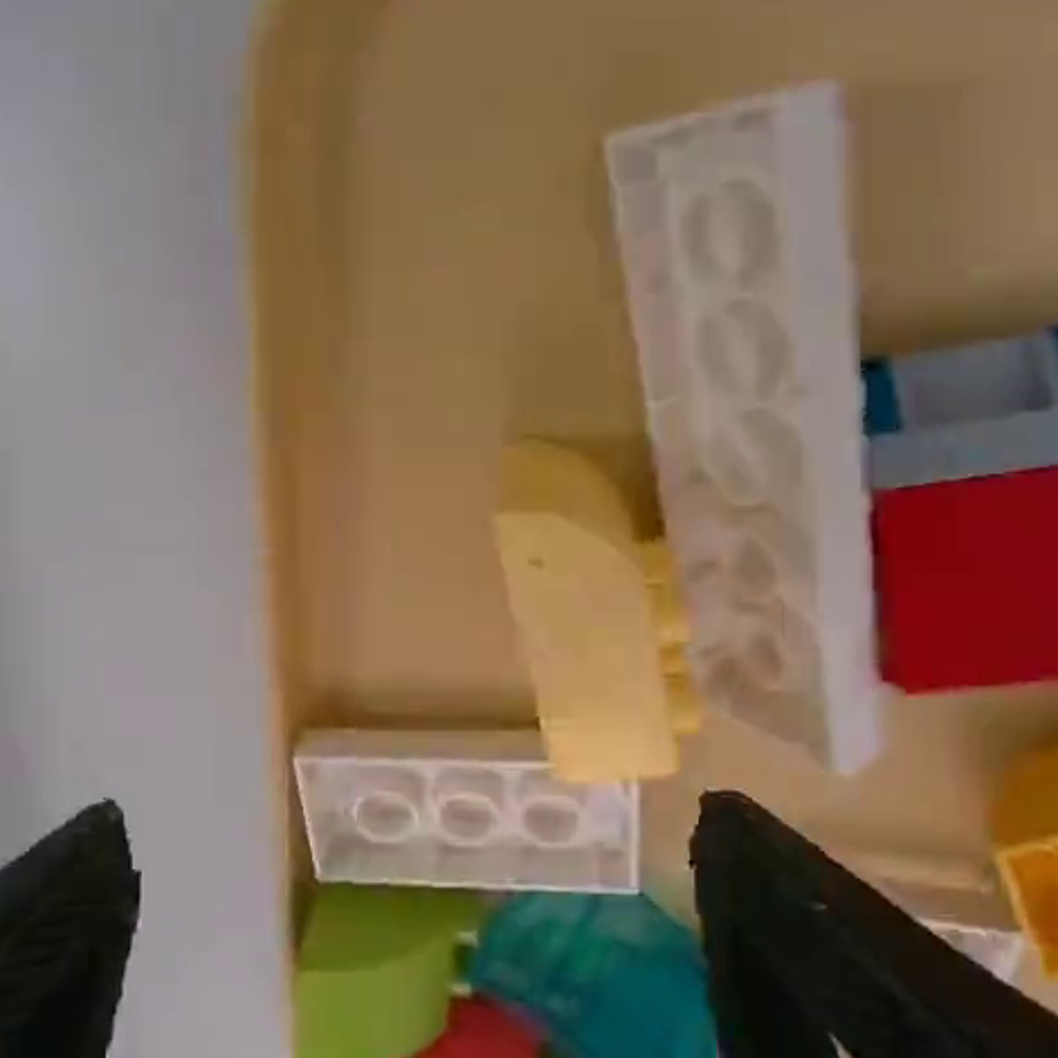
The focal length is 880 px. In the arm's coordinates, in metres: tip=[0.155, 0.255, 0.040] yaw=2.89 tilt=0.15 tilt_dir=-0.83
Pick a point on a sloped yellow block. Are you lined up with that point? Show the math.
Sloped yellow block: at (587, 654)
Going straight down, the gripper lands at: (463, 570)
Gap right in the picture: about 0.021 m
Gap up in the picture: about -0.001 m
Picture right, in the arm's axes = (cos(yaw), sin(yaw)) = (cos(2.89), sin(2.89)) = (-0.969, 0.249)
Picture up, in the arm's axes = (-sin(yaw), cos(yaw)) = (-0.249, -0.969)
Move = gap right * picture right + gap up * picture up = 0.021 * (-0.969, 0.249) + (-0.001) * (-0.249, -0.969) = (-0.020, 0.006) m
Target = tip + move = (0.155, 0.255) + (-0.020, 0.006) = (0.135, 0.261) m
Distance to move = sqrt((-0.020)^2 + 0.006^2) = 0.021 m
Lined up (within 0.02 m)? 0.021 >= 0.02, so no
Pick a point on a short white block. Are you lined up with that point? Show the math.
Short white block: at (463, 809)
Going straight down, the gripper lands at: (463, 570)
Gap right in the picture: about 0.002 m
Gap up in the picture: about -0.047 m
Picture right, in the arm's axes = (cos(yaw), sin(yaw)) = (cos(2.89), sin(2.89)) = (-0.969, 0.249)
Picture up, in the arm's axes = (-sin(yaw), cos(yaw)) = (-0.249, -0.969)
Move = gap right * picture right + gap up * picture up = 0.002 * (-0.969, 0.249) + (-0.047) * (-0.249, -0.969) = (0.010, 0.046) m
Target = tip + move = (0.155, 0.255) + (0.010, 0.046) = (0.165, 0.301) m
Distance to move = sqrt(0.010^2 + 0.046^2) = 0.047 m
Lined up (within 0.02 m)? 0.047 >= 0.02, so no
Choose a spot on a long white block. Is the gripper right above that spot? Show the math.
Long white block: at (755, 427)
Going straight down, the gripper lands at: (463, 570)
Gap right in the picture: about 0.043 m
Gap up in the picture: about 0.033 m
Picture right, in the arm's axes = (cos(yaw), sin(yaw)) = (cos(2.89), sin(2.89)) = (-0.969, 0.249)
Picture up, in the arm's axes = (-sin(yaw), cos(yaw)) = (-0.249, -0.969)
Move = gap right * picture right + gap up * picture up = 0.043 * (-0.969, 0.249) + 0.033 * (-0.249, -0.969) = (-0.050, -0.021) m
Target = tip + move = (0.155, 0.255) + (-0.050, -0.021) = (0.105, 0.234) m
Distance to move = sqrt((-0.050)^2 + (-0.021)^2) = 0.054 m
Lined up (within 0.02 m)? 0.054 >= 0.02, so no
